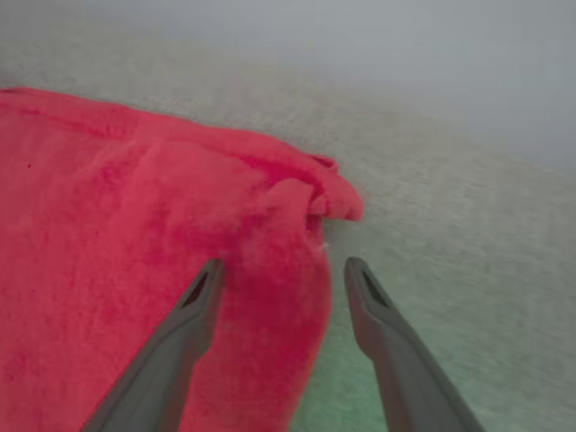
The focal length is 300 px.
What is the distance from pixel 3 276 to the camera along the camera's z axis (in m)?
0.136

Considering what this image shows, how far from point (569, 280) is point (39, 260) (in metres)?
0.258

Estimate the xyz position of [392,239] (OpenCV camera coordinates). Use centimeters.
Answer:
(5.2, 1.2, 15.0)

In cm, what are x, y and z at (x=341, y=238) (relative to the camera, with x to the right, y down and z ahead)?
(2.6, 1.1, 14.7)

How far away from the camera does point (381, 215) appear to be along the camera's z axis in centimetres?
15.4

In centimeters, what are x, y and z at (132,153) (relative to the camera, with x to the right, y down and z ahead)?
(-8.2, -3.3, 15.3)

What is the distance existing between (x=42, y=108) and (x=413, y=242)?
21.7 cm

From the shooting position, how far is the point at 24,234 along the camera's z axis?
14.2 cm

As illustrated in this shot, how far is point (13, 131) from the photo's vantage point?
158 mm

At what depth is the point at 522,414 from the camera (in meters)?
0.129

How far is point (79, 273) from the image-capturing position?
0.451 feet

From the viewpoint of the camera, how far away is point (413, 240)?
5.90 inches

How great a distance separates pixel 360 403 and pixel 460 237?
3.57 inches

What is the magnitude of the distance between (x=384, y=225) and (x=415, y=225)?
16 mm

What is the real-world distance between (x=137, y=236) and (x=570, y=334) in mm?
208

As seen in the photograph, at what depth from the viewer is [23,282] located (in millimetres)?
136

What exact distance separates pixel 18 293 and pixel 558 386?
254 mm

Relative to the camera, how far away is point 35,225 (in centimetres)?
14.3
